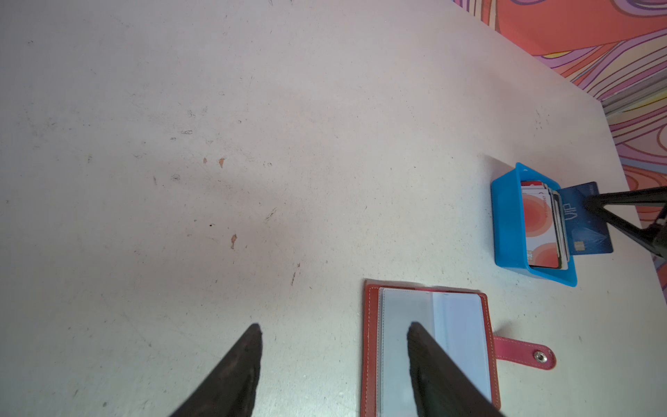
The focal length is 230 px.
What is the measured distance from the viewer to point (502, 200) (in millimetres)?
304

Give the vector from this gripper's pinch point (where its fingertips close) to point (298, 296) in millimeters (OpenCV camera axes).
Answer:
(-30, 20, 100)

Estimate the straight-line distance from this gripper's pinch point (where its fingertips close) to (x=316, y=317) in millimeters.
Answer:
109

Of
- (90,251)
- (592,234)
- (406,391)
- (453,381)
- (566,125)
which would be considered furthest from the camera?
(566,125)

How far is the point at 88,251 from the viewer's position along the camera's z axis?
15.2 cm

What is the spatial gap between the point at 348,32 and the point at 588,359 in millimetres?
519

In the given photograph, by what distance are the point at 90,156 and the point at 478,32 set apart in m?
0.587

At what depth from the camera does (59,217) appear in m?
0.151

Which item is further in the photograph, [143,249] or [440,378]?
[143,249]

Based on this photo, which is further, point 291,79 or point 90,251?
point 291,79

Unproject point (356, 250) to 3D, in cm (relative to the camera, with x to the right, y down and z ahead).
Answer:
(2.0, 4.1, 22.6)

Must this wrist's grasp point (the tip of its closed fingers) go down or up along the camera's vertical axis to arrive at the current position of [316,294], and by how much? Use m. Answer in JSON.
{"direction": "down", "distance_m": 0.021}

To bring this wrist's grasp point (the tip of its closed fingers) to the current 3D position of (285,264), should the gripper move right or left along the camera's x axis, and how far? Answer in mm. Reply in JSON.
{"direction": "left", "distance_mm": 42}

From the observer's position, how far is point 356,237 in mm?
229

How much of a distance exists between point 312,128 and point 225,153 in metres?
0.088

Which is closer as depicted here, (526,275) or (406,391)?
(406,391)

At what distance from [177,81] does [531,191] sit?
1.344 feet

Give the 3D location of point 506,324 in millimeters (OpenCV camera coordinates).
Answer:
(201, 132, 275)

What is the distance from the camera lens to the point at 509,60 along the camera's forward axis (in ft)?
1.503

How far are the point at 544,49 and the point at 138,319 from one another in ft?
2.654

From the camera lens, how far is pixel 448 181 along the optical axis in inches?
11.83

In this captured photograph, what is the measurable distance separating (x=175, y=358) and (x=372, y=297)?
0.151 metres

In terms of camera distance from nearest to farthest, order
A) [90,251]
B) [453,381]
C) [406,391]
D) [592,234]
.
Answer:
[453,381]
[90,251]
[406,391]
[592,234]

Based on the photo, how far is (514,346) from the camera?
249 mm

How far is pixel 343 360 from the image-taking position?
0.194m

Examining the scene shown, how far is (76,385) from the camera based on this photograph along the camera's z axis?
136mm

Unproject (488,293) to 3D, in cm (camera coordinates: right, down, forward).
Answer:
(18.0, 9.9, 27.7)
